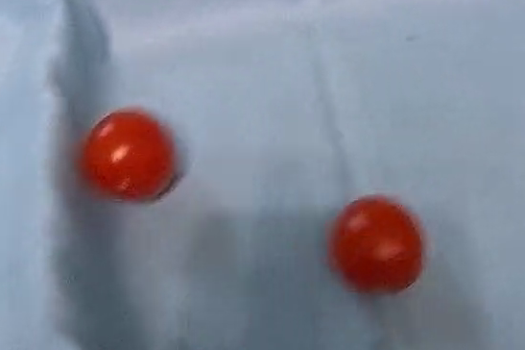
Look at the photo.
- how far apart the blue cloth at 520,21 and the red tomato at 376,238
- 15.8 centimeters
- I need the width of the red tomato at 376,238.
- 2.7 centimeters
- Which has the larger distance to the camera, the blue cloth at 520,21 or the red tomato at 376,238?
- the blue cloth
